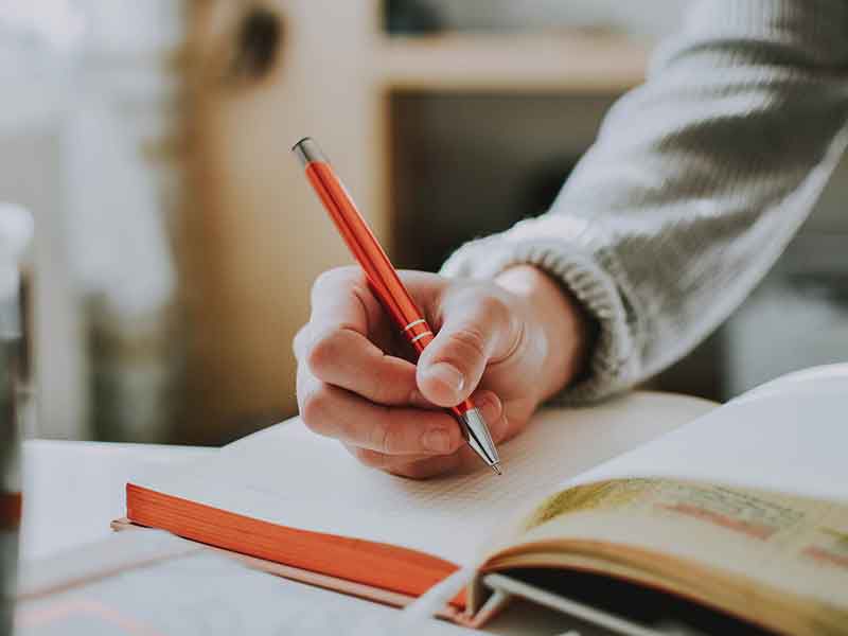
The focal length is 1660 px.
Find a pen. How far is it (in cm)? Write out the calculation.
Location: (387, 283)
Edges: (301, 140), (498, 474)
Apparent span = √((498 - 301)² + (474 - 140)²) = 388 px
Actual span ≈ 13.3 cm
Distance from the camera = focal length · actual span / apparent span = 1660 · 13.3 / 388 = 56.9 cm
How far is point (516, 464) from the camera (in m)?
0.554
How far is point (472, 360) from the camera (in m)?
0.529
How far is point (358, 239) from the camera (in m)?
0.569
